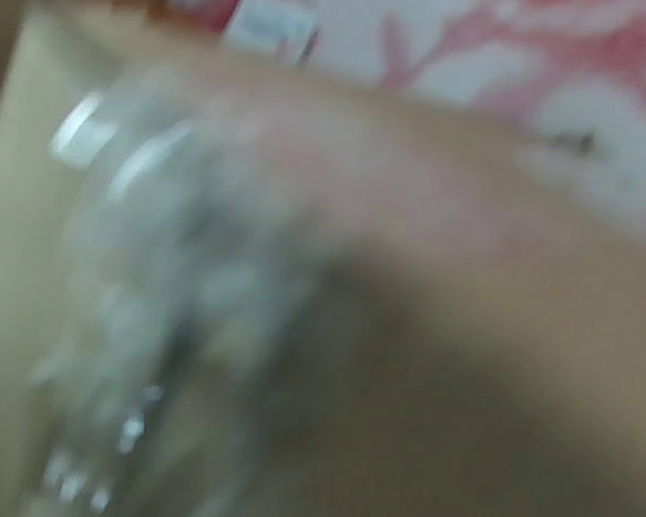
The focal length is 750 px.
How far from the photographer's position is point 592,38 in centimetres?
21.5

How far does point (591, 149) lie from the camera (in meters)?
0.216

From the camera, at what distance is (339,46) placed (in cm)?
28.4

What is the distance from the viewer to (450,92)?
251mm
